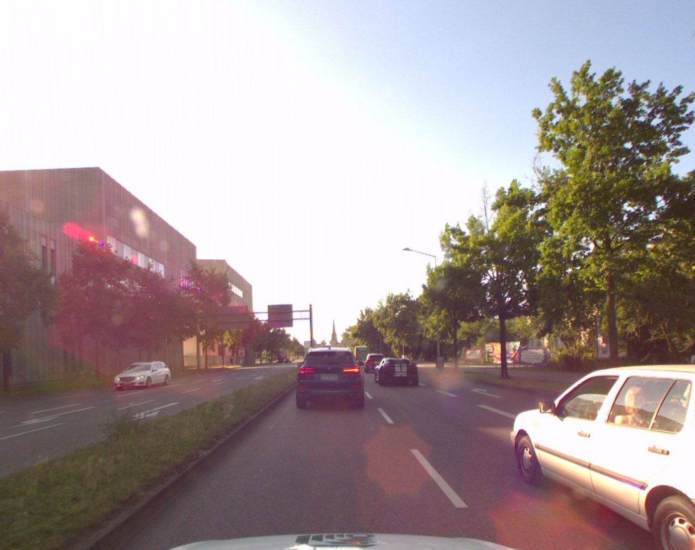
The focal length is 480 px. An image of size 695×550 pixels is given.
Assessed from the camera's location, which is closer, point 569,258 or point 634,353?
point 569,258

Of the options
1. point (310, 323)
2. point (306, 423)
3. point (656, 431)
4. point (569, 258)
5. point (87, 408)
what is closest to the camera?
point (656, 431)

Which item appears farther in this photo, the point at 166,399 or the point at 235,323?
the point at 235,323

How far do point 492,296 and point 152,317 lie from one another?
96.7 ft

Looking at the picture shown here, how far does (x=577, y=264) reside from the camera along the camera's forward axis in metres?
17.1

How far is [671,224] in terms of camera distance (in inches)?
537

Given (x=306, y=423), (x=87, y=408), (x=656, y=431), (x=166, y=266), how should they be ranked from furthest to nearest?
(x=166, y=266) > (x=87, y=408) > (x=306, y=423) > (x=656, y=431)

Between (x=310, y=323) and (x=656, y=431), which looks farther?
(x=310, y=323)

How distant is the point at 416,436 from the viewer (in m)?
8.49

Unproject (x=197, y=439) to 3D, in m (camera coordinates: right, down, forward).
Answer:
(-2.27, 2.44, 6.88)

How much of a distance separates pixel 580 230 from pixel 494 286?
9.50 meters

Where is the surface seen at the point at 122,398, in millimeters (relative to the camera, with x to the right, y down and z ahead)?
(-9592, 5162, 19543)

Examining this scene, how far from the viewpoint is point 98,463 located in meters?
4.88

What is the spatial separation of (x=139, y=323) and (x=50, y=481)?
45120mm

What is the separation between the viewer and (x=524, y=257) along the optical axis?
22.9 metres

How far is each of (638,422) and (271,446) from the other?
18.4 ft

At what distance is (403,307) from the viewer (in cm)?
6402

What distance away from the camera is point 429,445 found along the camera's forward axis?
304 inches

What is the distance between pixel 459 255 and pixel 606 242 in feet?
39.7

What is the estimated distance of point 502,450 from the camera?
7.29 m

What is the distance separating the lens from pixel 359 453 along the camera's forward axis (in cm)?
708

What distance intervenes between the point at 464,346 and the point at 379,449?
60.9 meters

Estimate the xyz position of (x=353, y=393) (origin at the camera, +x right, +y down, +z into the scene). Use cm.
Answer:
(13, 312, 1243)
